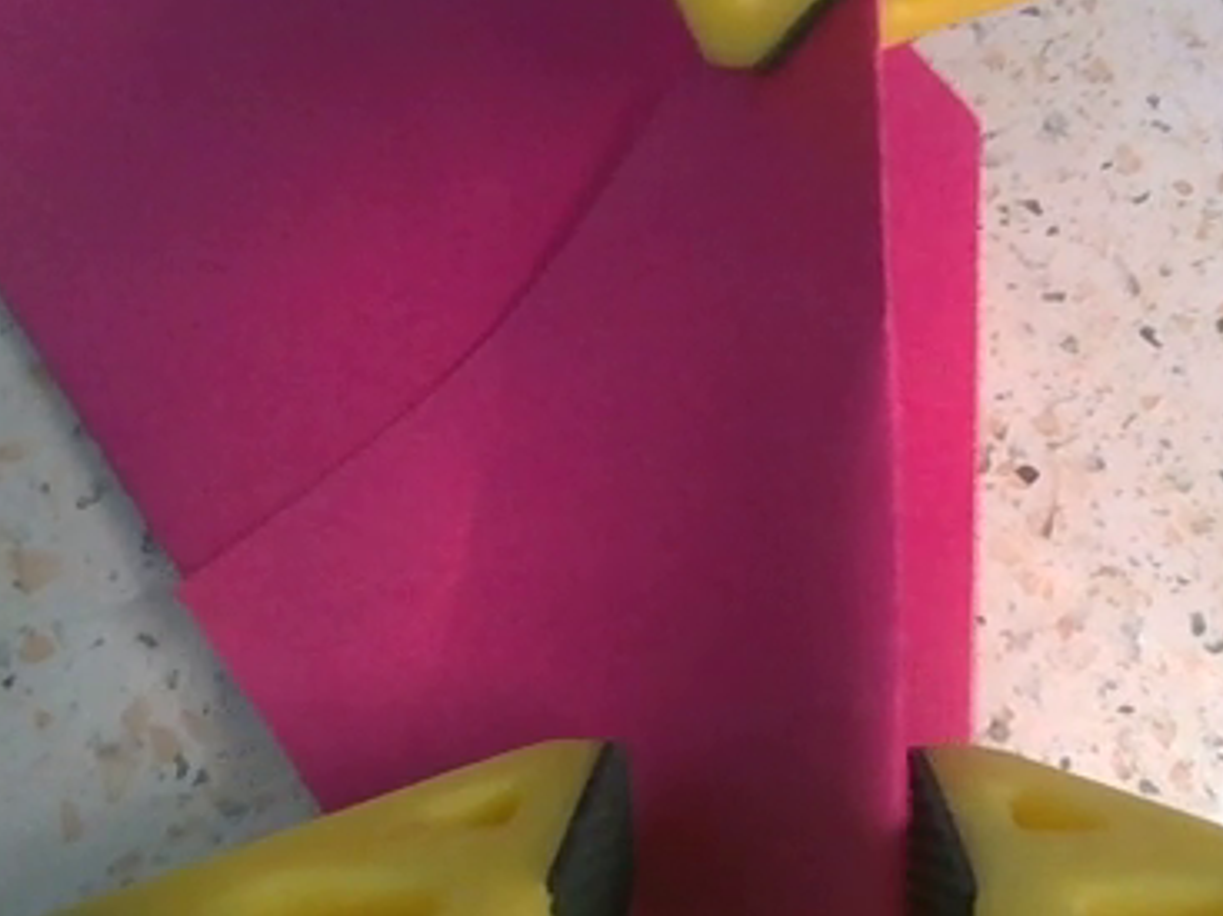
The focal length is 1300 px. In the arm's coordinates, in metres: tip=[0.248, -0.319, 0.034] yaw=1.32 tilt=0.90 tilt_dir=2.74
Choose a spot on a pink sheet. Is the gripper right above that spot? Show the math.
Pink sheet: at (521, 354)
Spot straight below the gripper: (753, 814)
Gap right in the picture ≈ -0.020 m
Gap up in the picture ≈ 0.040 m
Picture right, in the arm's axes = (cos(yaw), sin(yaw)) = (cos(1.32), sin(1.32)) = (0.248, 0.969)
Picture up, in the arm's axes = (-sin(yaw), cos(yaw)) = (-0.969, 0.248)
Move = gap right * picture right + gap up * picture up = -0.020 * (0.248, 0.969) + 0.040 * (-0.969, 0.248) = (-0.044, -0.009) m
Target = tip + move = (0.248, -0.319) + (-0.044, -0.009) = (0.204, -0.328) m
Length of the move = sqrt((-0.044)^2 + (-0.009)^2) = 0.045 m
Lined up (within 0.02 m)? 0.045 >= 0.02, so no
